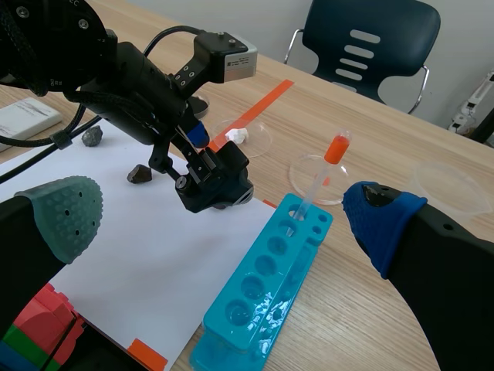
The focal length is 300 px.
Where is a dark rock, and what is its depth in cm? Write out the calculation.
Position in the image: (141, 174)
Edge pixels: (128, 174), (151, 174)
Apparent size = 151 - 128 = 23 px
Physical size: about 2.7 cm
Depth = focal length * physical size / apparent size = 300 * 2.7 / 23 = 35.2 cm
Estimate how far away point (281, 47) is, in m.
1.47
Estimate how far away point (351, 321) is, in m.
0.30
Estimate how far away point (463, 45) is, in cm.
115.6
